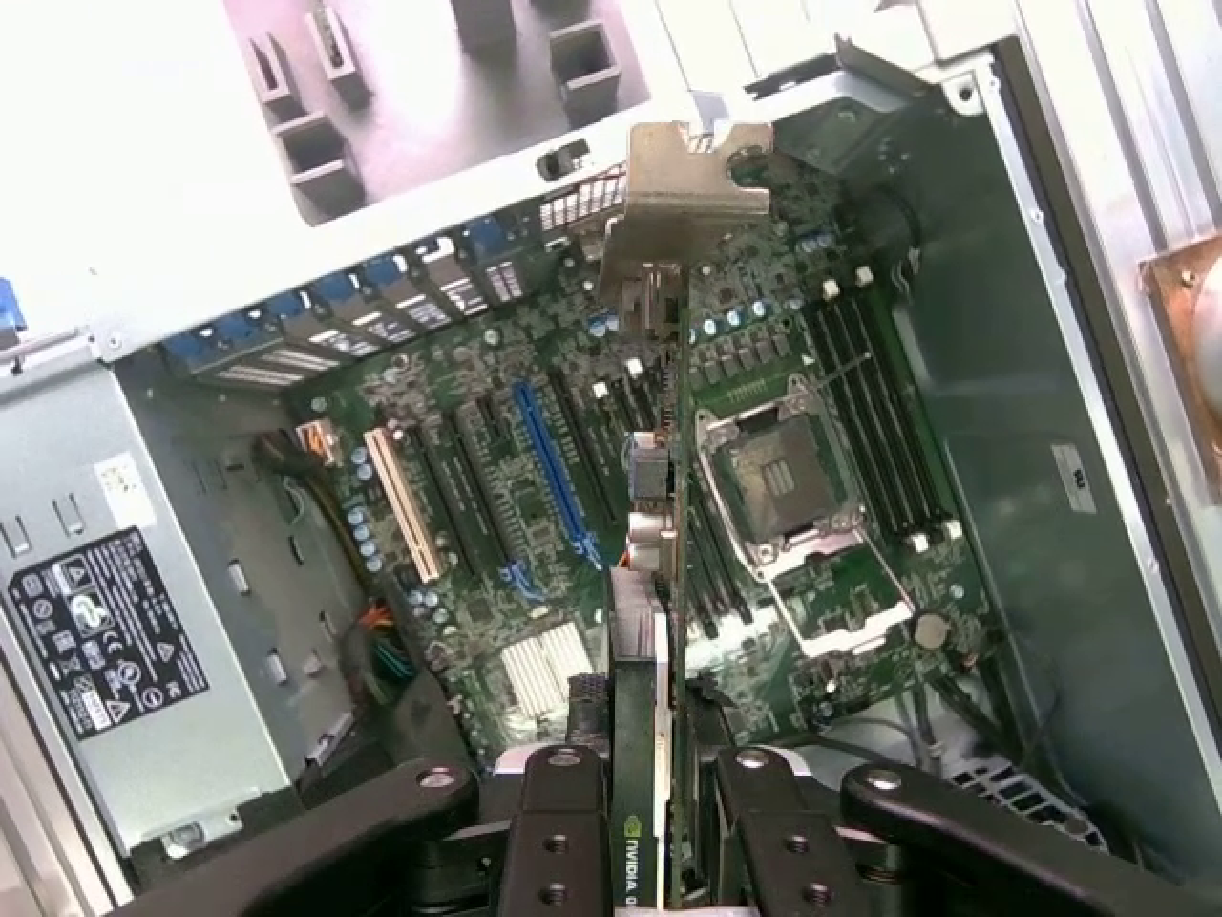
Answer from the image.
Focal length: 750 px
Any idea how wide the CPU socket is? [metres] 0.079
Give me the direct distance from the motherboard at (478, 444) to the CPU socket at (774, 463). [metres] 0.164
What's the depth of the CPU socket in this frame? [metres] 0.418
